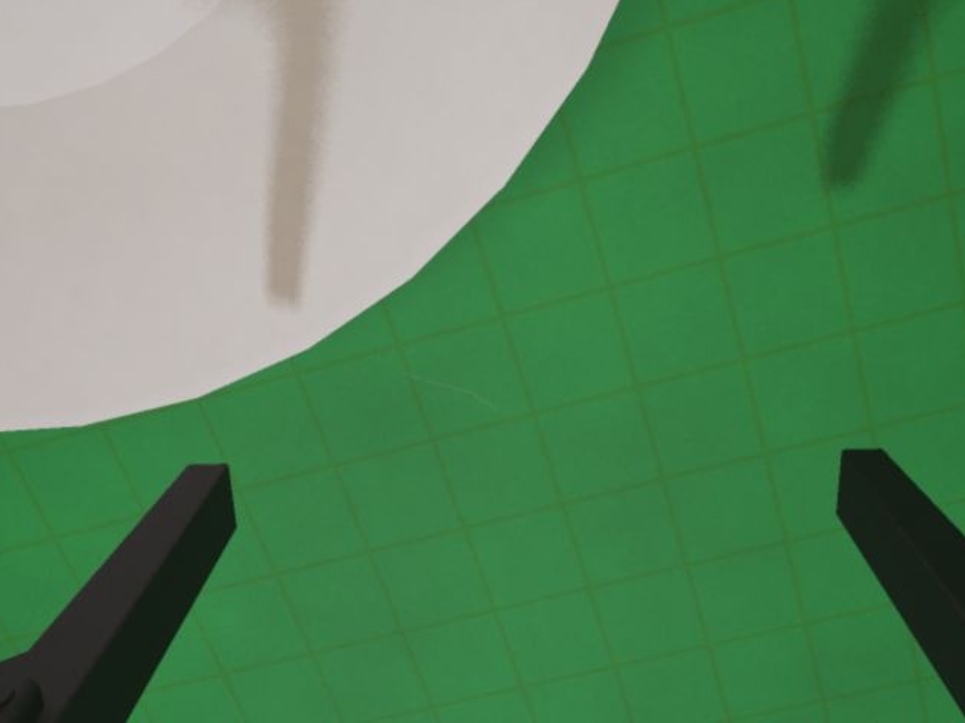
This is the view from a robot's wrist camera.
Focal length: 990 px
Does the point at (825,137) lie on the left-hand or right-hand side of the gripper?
right
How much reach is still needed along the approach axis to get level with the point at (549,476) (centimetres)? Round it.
5 centimetres
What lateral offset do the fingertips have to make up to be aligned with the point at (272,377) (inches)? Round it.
left 2 inches
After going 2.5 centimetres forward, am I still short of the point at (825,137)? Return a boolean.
true
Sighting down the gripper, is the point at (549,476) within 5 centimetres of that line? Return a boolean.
true
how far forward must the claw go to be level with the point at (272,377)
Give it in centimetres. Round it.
5 centimetres
